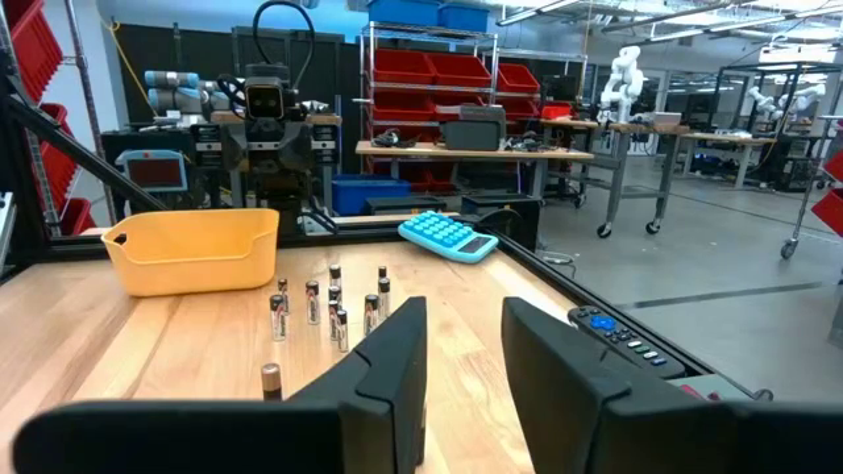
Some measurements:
Q: To list the copper-and-black battery at 340,321 after the black remote when naming things across the image from one edge to the other, which edge, left or right, do you begin at?
A: right
Q: To shrink the gap between the black remote and the copper-and-black battery at 340,321, which way in the picture should the black remote be slid, right or left?
A: left
